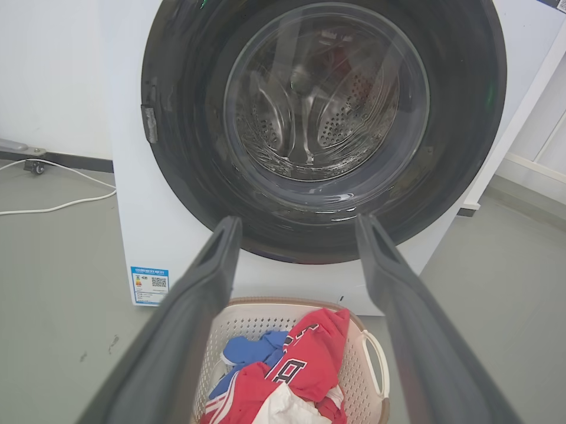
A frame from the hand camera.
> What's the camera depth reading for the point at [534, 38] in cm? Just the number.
36.4
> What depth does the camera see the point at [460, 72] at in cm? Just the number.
35.8
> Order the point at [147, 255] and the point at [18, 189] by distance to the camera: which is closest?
point at [147, 255]
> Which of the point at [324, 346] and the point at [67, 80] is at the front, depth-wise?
point at [324, 346]
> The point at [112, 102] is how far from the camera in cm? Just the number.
40.5
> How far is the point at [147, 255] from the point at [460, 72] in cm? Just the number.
59.5
